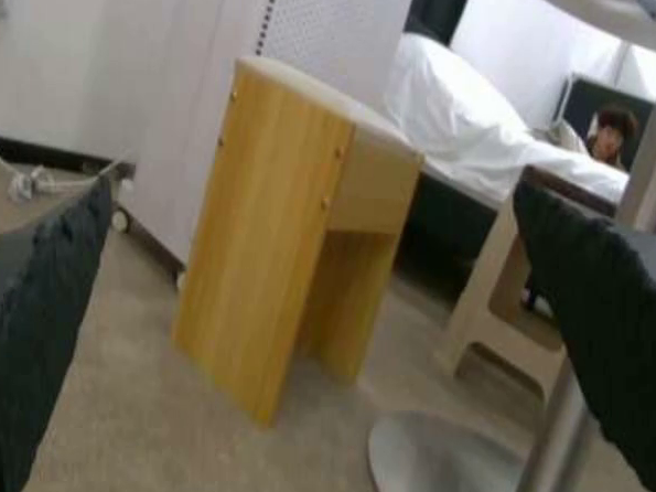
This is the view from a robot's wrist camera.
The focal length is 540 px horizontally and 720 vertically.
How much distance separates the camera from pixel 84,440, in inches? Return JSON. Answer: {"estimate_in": 27.5}
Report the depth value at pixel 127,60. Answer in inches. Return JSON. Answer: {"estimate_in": 62.0}
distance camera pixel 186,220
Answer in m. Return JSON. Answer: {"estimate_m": 1.179}
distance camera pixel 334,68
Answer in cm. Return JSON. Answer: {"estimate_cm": 128.7}
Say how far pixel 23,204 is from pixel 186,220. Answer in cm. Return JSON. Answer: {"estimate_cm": 39.8}
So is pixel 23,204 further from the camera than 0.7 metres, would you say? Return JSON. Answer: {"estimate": true}
